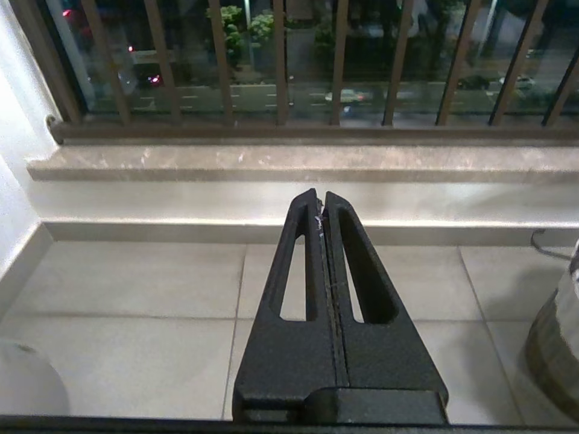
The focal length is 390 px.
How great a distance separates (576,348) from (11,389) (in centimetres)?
74.3

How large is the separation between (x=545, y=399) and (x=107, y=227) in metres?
1.090

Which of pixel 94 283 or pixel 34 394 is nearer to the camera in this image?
pixel 34 394

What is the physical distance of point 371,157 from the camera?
919 mm

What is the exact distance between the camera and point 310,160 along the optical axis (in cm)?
91.4

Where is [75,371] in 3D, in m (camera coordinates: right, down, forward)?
(-0.459, 0.330, 0.830)

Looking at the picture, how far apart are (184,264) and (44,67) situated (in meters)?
0.555

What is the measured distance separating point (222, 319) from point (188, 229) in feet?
0.890

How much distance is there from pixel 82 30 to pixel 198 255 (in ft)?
1.923

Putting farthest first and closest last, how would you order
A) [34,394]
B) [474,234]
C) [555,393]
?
[474,234] → [555,393] → [34,394]

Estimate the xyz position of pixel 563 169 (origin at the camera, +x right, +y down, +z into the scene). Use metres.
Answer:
(0.612, -0.106, 0.883)

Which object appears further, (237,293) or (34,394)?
(237,293)

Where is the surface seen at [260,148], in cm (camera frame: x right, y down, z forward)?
(-6.9, -16.4, 94.2)

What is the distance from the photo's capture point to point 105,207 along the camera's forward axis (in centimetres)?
102.0

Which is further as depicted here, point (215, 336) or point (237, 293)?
point (237, 293)

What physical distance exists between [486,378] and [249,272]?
1.910 feet

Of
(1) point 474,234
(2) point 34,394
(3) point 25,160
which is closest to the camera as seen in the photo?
(2) point 34,394

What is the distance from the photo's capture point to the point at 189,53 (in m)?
0.849

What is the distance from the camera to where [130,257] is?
1049 millimetres

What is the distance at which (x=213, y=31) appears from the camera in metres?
0.800

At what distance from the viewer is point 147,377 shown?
82.0 cm

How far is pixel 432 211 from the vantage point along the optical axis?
1002 mm

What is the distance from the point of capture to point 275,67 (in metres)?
0.841
